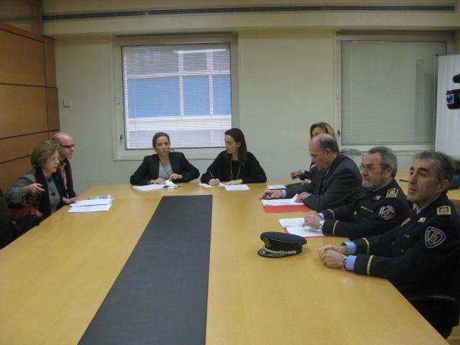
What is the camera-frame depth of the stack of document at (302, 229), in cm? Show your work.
Edges: (278, 221), (322, 232)
Actual size parallel to the image plane ≈ 27.0 cm
Size in pixels = sqrt((322 - 278)^2 + (232 - 221)^2) = 45 px
Focal length ≈ 450 px
Depth = focal length * actual size / size in pixels = 450 * 27.0 / 45 = 270.0 cm
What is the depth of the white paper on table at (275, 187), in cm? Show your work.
Edges: (267, 187), (285, 186)
Actual size parallel to the image plane ≈ 17.4 cm
Size in pixels = sqrt((285 - 267)^2 + (187 - 186)^2) = 18 px
Depth = focal length * actual size / size in pixels = 450 * 17.4 / 18 = 435.0 cm
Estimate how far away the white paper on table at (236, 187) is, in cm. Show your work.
Edges: (224, 188), (249, 187)
Actual size parallel to the image plane ≈ 23.1 cm
Size in pixels = sqrt((249 - 224)^2 + (188 - 187)^2) = 25 px
Depth = focal length * actual size / size in pixels = 450 * 23.1 / 25 = 415.8 cm
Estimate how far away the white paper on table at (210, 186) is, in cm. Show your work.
Edges: (200, 185), (225, 185)
Actual size parallel to the image plane ≈ 24.9 cm
Size in pixels = 225 - 200 = 25 px
Depth = focal length * actual size / size in pixels = 450 * 24.9 / 25 = 448.2 cm
